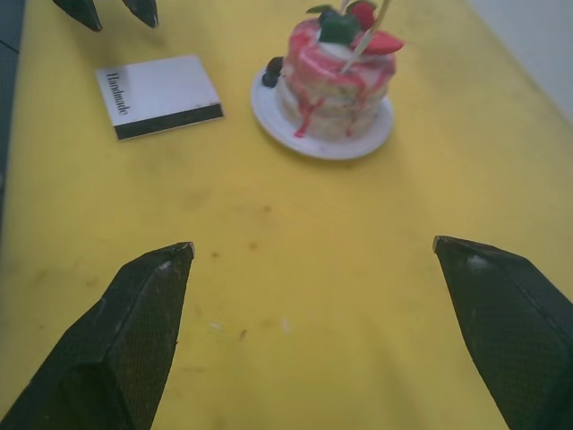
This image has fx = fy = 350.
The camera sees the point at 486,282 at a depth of 0.077 m.
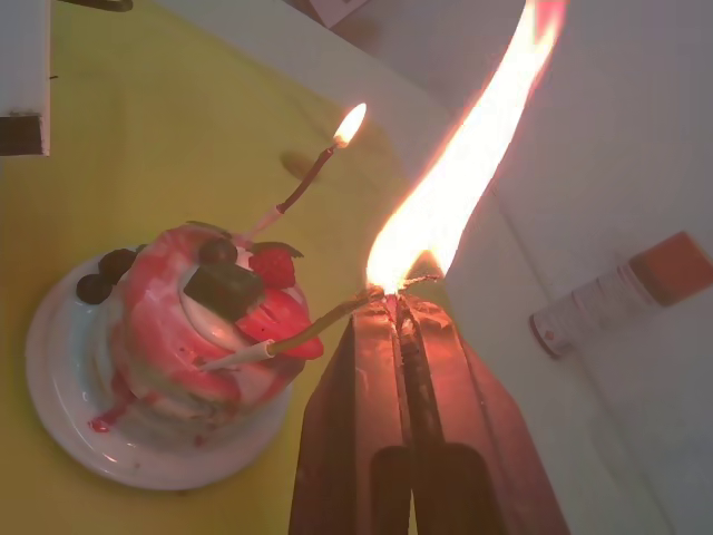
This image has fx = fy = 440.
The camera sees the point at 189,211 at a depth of 0.277 m.
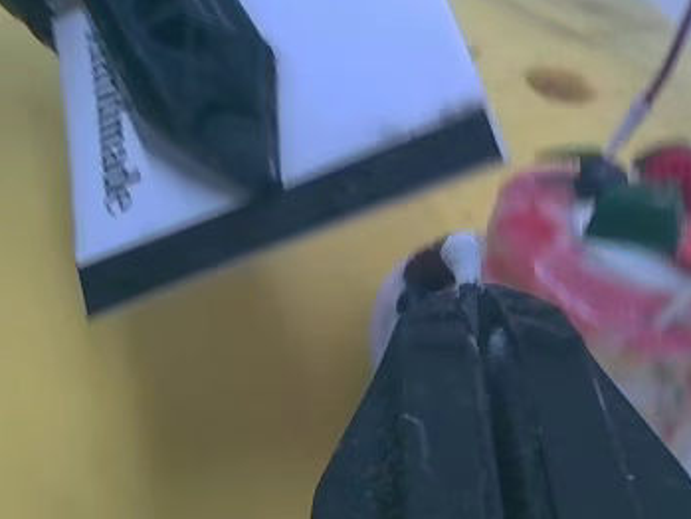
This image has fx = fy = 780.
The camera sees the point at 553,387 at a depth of 0.072 m.
